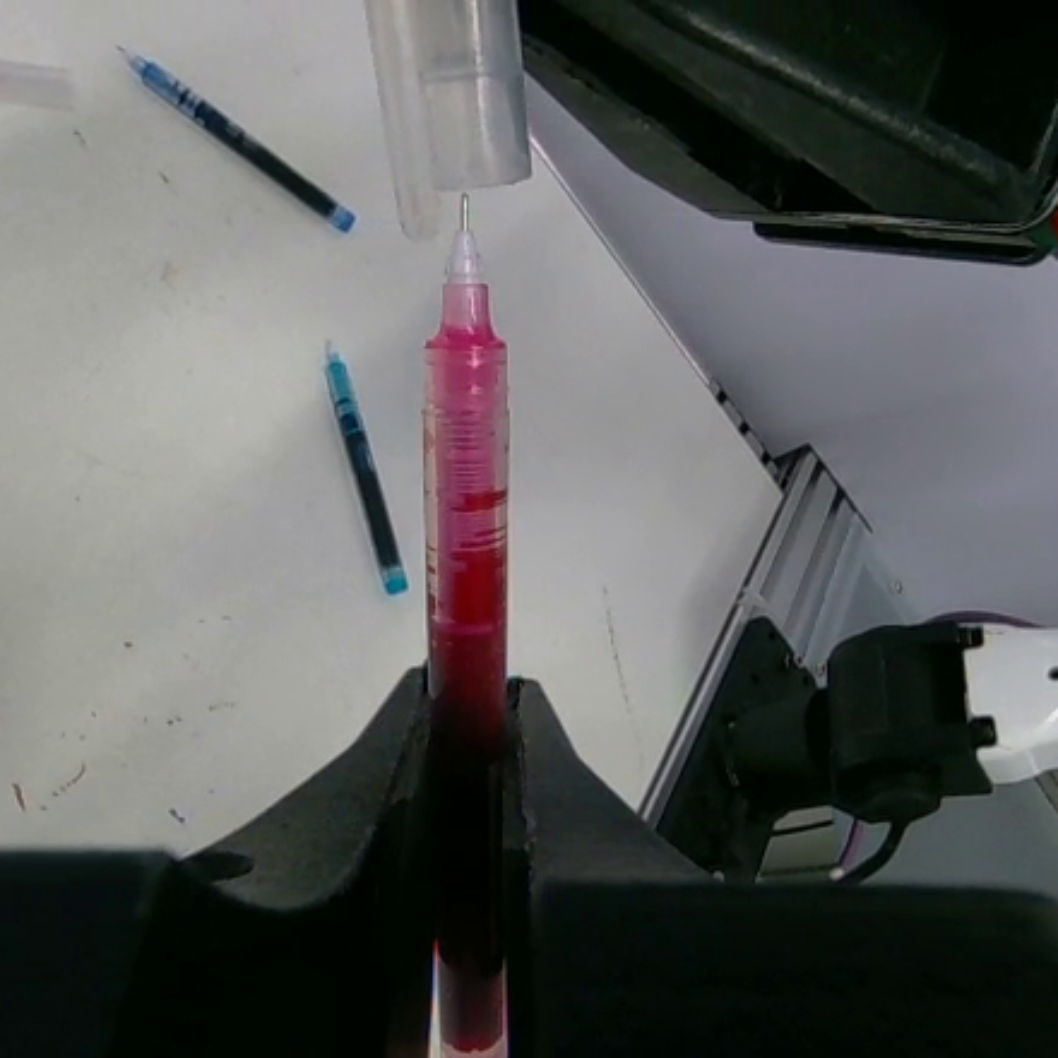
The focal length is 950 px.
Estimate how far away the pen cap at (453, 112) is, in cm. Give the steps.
Physical size ≈ 1.4 cm
Edge pixels: (383, 120), (521, 105)
Size in pixels = sqrt((521 - 383)^2 + (120 - 105)^2) = 139 px
Depth = focal length * physical size / size in pixels = 950 * 1.4 / 139 = 9.6 cm
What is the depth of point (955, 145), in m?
0.102
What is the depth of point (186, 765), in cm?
33.9
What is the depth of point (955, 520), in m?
0.712
